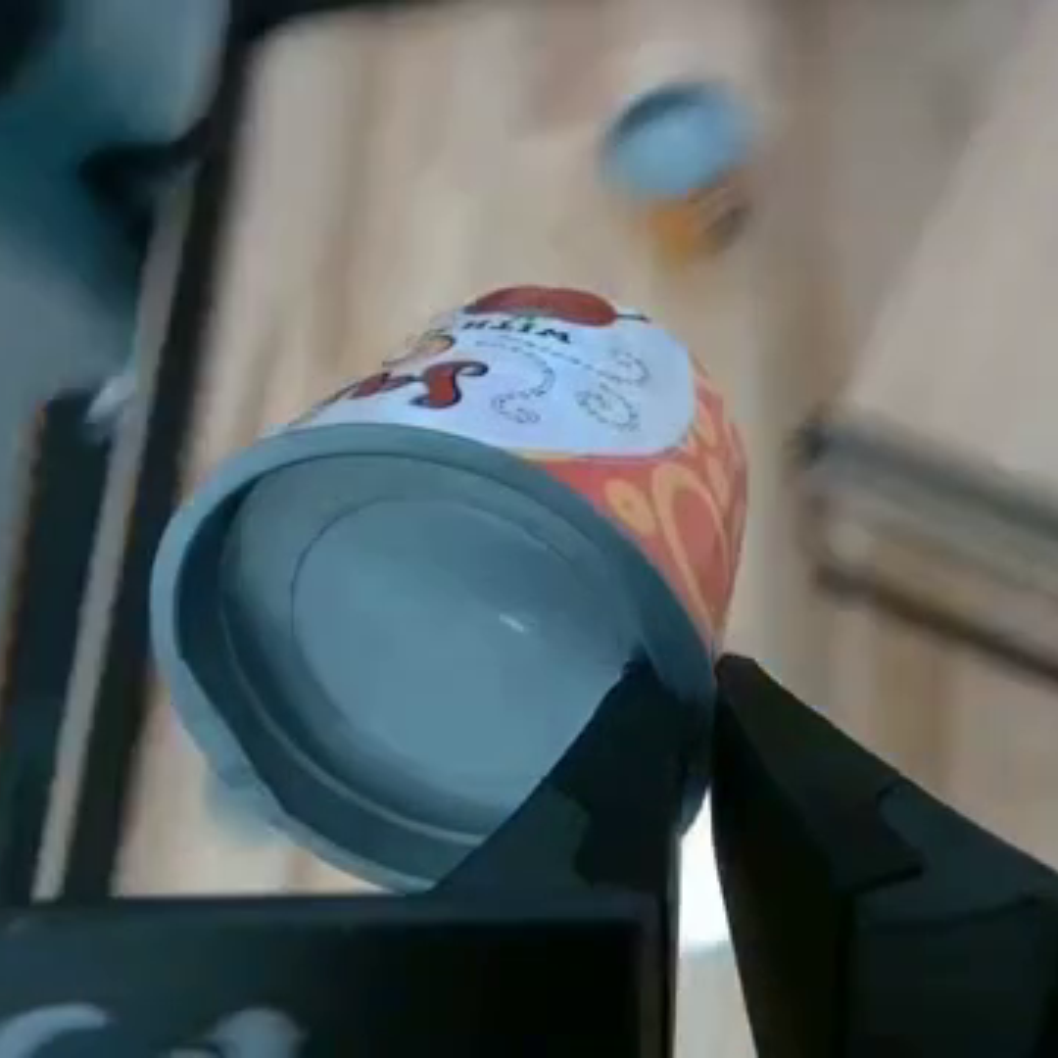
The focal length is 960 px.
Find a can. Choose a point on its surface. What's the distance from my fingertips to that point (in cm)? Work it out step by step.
Where the fingertips would meet: at (691, 705), depth: about 11.0 cm
Can: at (674, 148), depth: about 43.9 cm
Ahead = object depth - fingertip depth = 43.9 - 11.0 = 32.9 cm
Right of the fingertips: about 2.3 cm
Down from the fingertips: about -19.9 cm
Straight-line distance = sqrt(ahead^2 + right^2 + down^2) = sqrt(32.9^2 + 2.3^2 + (-19.9)^2) = 38.5 cm
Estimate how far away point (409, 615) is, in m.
0.12
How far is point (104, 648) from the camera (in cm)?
48.9
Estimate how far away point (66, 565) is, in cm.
147.4
